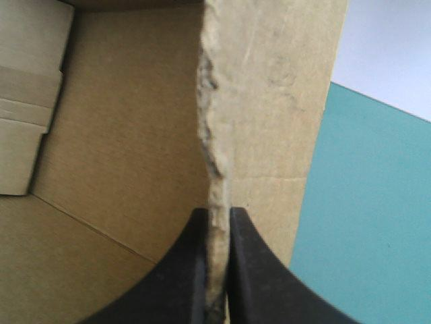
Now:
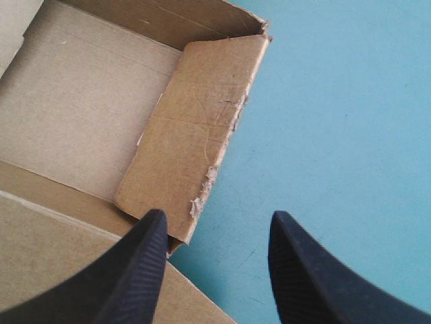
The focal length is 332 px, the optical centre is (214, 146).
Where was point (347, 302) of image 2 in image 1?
on the gripper
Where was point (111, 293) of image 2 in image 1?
on the gripper
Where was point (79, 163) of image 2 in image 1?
hidden
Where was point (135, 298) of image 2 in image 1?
on the gripper
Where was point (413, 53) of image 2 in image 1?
out of view
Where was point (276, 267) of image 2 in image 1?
on the gripper
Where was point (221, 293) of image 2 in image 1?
out of view
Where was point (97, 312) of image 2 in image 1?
on the gripper
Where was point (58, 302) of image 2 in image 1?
on the gripper
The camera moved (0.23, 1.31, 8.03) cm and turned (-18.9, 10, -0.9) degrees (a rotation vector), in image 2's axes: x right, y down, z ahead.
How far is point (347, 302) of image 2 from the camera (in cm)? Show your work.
Same point in image 1: it moves with the camera, so can't triangulate
Depth ≈ 6.7 cm
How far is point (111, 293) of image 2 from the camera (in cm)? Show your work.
Same point in image 1: it moves with the camera, so can't triangulate
Depth ≈ 6.9 cm
